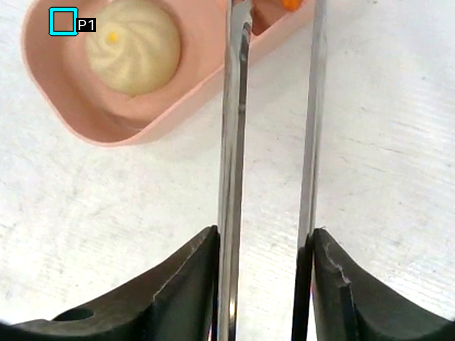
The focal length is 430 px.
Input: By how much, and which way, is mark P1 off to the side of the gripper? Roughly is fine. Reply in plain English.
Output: The left/right gap between the gripper fingers and mark P1 measures 13 centimetres to the left.
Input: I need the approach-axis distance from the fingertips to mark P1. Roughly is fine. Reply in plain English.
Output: Ignoring sideways offset, mark P1 is ahead of the fingertips along the gripper's pointing direction by 17 centimetres.
